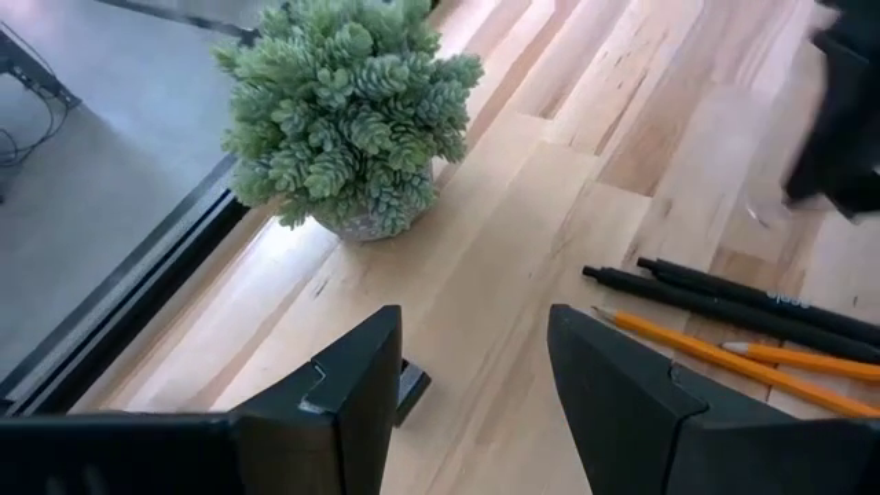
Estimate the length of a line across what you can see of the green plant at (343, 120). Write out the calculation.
Physical span: about 13.7 cm
Edge pixels: (231, 120), (468, 120)
Span in the image = 468 - 231 = 237 px
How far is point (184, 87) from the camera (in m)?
2.24
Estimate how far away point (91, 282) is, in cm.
166.5
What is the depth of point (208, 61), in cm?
231.9
